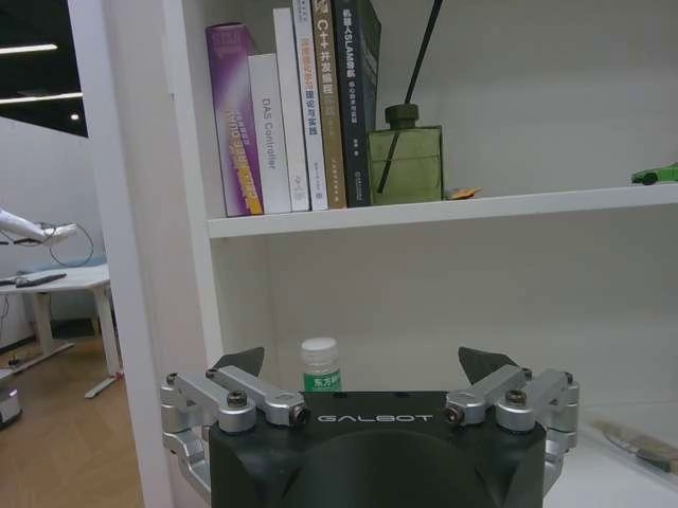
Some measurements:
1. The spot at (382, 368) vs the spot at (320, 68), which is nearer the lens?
The spot at (320, 68)
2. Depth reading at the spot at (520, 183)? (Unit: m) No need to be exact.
0.62 m
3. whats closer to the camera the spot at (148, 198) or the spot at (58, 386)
The spot at (148, 198)
